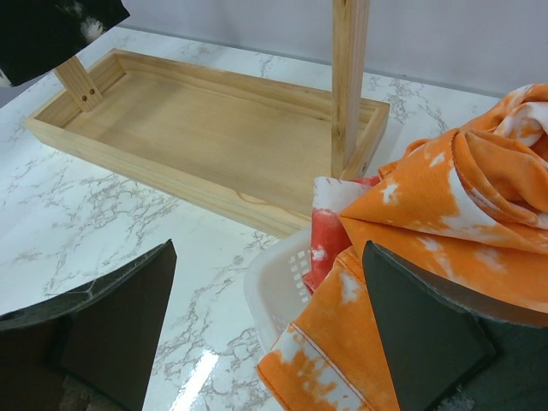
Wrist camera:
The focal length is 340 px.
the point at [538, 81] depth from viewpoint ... 51.5 cm
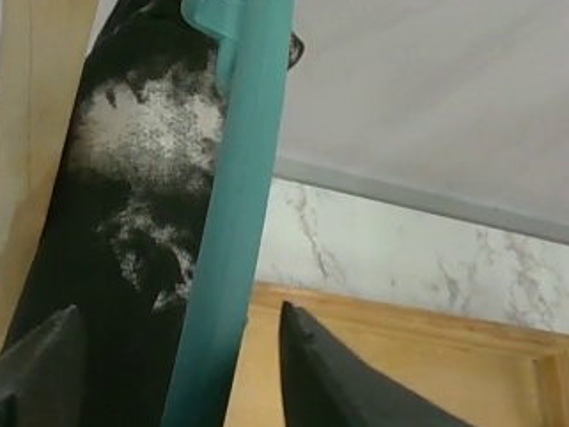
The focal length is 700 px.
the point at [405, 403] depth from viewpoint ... 10.2 cm
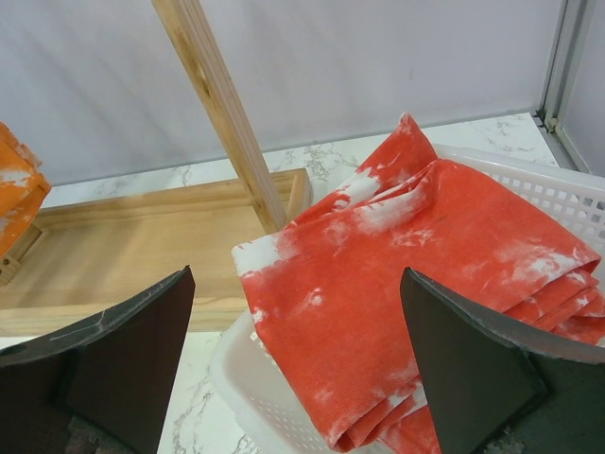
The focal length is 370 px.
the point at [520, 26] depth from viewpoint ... 53.4 cm
